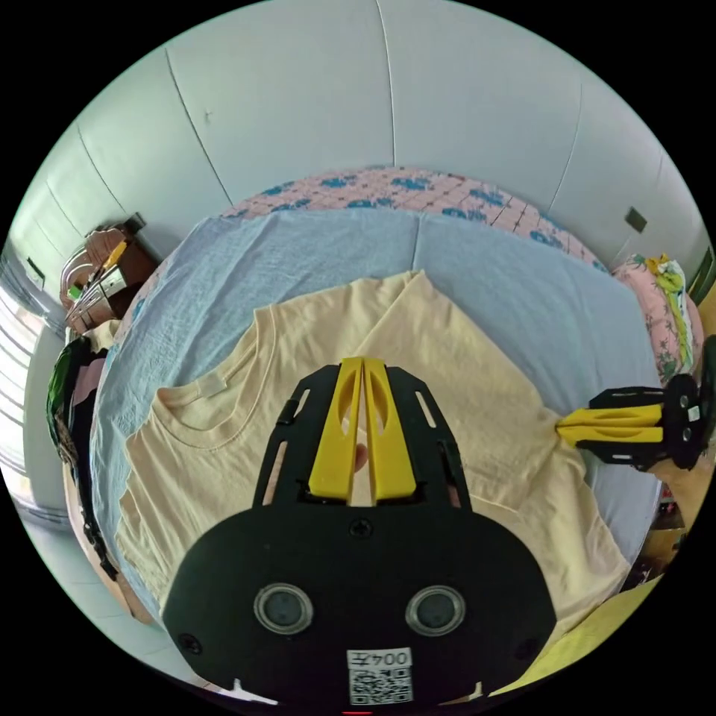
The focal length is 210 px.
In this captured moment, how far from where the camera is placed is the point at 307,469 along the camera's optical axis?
0.065 meters

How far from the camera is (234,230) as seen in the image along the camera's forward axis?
0.395 meters

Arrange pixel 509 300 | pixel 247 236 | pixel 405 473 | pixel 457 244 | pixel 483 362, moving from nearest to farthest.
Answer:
pixel 405 473, pixel 483 362, pixel 509 300, pixel 457 244, pixel 247 236

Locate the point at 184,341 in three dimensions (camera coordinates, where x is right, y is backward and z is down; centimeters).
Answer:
(-30.5, -28.5, -4.0)

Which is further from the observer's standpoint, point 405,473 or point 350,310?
point 350,310

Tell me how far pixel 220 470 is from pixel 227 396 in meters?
0.094

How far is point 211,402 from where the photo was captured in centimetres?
23.2

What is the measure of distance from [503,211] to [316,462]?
603mm

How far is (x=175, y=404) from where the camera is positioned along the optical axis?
9.34 inches

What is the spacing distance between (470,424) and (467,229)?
347 mm

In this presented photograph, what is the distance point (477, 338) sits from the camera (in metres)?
0.222

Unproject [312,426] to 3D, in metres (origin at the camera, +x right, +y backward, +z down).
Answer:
(-0.019, -0.079, 0.024)

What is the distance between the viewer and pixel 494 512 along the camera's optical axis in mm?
160

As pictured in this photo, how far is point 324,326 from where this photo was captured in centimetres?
25.3

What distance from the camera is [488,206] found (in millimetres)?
359

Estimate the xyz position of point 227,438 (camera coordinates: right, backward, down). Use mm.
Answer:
(-161, -214, 89)

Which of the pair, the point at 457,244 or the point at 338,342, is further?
the point at 457,244

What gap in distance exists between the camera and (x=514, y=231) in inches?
12.51

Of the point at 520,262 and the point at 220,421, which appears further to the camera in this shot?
the point at 520,262

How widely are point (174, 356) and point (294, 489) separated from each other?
0.379m

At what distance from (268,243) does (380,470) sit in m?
0.434

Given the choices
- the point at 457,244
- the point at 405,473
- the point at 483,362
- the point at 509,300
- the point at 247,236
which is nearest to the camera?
the point at 405,473

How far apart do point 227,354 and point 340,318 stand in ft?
0.556
